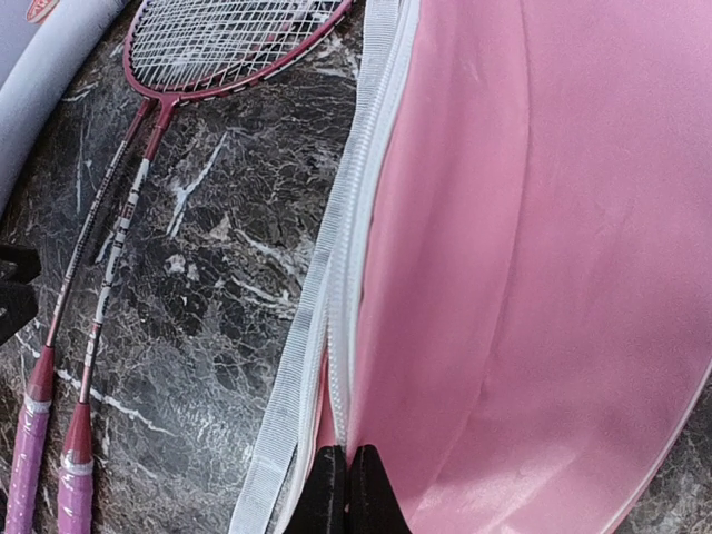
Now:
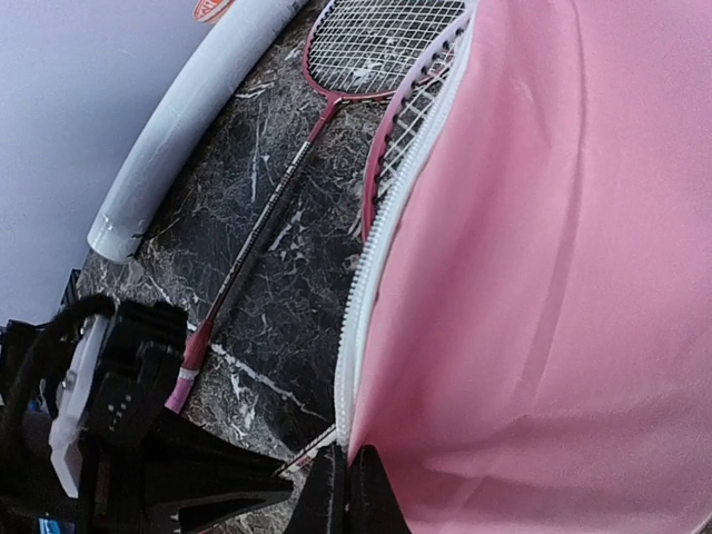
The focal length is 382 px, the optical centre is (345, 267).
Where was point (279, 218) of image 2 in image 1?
[103, 226]
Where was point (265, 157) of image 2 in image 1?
[88, 163]
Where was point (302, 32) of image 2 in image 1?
[128, 26]
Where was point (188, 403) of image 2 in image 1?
[49, 437]
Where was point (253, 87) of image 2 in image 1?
[79, 89]
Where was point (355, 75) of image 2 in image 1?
[173, 65]
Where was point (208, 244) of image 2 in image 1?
[42, 263]
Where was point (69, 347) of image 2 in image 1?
moved
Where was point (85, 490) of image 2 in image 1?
out of view
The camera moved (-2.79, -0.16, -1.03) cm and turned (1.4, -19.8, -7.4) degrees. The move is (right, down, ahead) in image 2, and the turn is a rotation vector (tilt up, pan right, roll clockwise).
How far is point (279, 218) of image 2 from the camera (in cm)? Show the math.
Same point in image 1: (103, 226)
Lens distortion: too large to triangulate
Depth by eye ≈ 28.7 cm
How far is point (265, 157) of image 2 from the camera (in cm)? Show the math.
Same point in image 1: (88, 163)
Lens distortion: too large to triangulate
Depth by eye ≈ 31.9 cm
